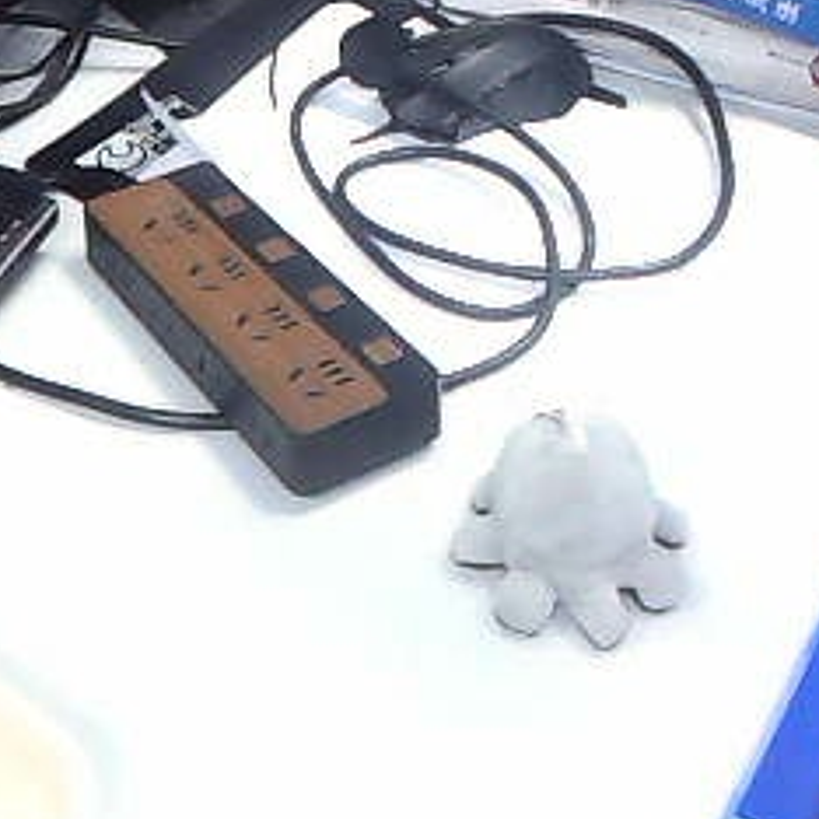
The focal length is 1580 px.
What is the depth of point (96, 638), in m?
0.579
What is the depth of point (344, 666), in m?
0.563
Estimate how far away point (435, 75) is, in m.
0.808
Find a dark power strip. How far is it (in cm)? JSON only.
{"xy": [292, 358], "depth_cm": 63.9}
